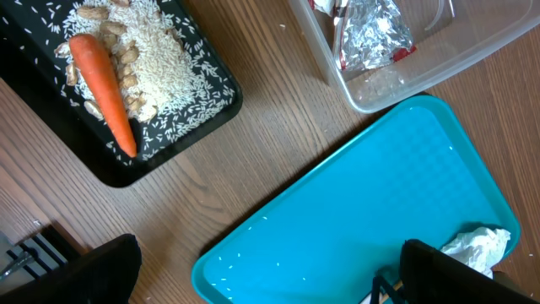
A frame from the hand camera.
**Question:** In gripper-forward terms, how far away is the carrot from the tips? (Unit: cm)
**Answer:** 20.5 cm in the pointing direction.

**Question:** For a straight-on approach to the carrot, what lateral and vertical repositioning does the gripper need first? (Unit: cm)
**Answer:** I'd say 17.1 cm to the left and 0.9 cm up.

**Question:** Tell me whether the black tray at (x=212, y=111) is left or right of the end effector.
**Answer:** Left, that's it.

**Question:** What forward distance along the gripper's axis separates the fingertips from the black tray? (Unit: cm)
**Answer:** 24.0 cm ahead.

**Question:** Should the jaws be shifted right to match up with the foil wrapper?
**Answer:** yes

**Question:** Along the gripper's pointing direction, how far is the fingertip plane from the foil wrapper? (Unit: cm)
**Answer:** 23.6 cm in the pointing direction.

